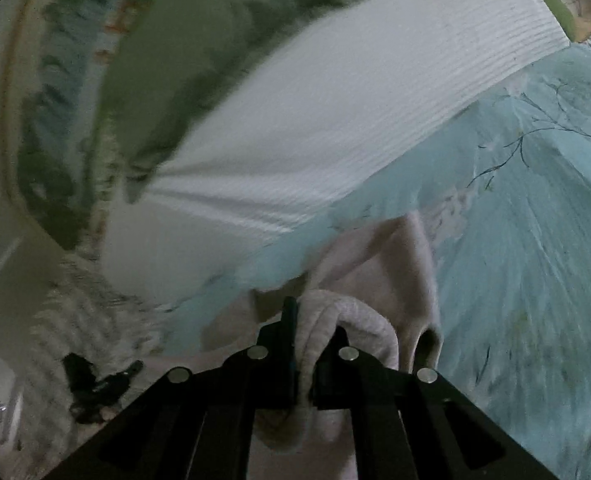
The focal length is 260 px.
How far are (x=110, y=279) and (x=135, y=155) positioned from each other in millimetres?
636

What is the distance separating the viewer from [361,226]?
0.304 metres

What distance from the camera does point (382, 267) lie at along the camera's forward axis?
24.5 cm

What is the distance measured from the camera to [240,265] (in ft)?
1.821

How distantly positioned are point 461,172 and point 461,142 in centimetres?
5.6

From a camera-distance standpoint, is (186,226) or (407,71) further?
(186,226)

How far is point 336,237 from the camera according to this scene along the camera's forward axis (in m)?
0.336

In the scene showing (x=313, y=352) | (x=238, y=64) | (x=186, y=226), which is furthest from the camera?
(x=186, y=226)

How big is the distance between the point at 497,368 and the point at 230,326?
1.443ft

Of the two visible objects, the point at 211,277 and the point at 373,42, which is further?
the point at 211,277

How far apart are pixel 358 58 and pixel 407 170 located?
0.179 meters

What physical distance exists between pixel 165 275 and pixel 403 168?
2.227 ft

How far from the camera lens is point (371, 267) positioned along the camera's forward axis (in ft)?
0.840

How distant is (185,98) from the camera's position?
0.347m

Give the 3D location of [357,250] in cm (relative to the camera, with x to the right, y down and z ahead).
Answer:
(7.2, 1.2, 29.2)

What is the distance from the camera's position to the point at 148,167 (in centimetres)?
41.4

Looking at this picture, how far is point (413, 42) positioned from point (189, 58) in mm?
344

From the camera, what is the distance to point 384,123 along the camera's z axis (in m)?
0.333

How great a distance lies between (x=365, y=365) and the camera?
7.3 centimetres

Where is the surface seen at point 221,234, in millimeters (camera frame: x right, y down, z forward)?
(-159, -12, 532)

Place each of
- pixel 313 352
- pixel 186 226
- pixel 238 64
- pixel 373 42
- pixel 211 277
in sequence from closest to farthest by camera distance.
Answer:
1. pixel 313 352
2. pixel 373 42
3. pixel 238 64
4. pixel 186 226
5. pixel 211 277

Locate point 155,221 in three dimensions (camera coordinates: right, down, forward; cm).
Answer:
(-32.5, -4.3, 52.8)

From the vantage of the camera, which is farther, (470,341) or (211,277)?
(211,277)
